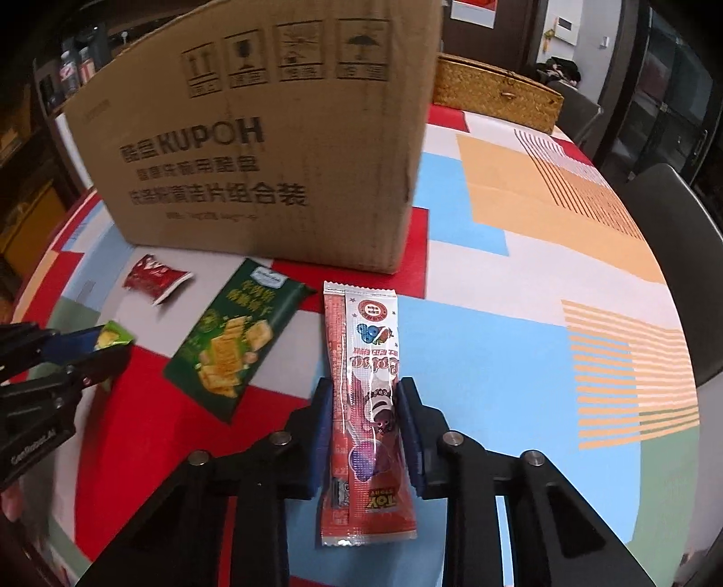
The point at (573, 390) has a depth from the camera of 12.6cm.
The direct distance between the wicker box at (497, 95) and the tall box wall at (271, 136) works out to 45.5cm.
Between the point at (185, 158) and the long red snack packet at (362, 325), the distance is 12.4cm.
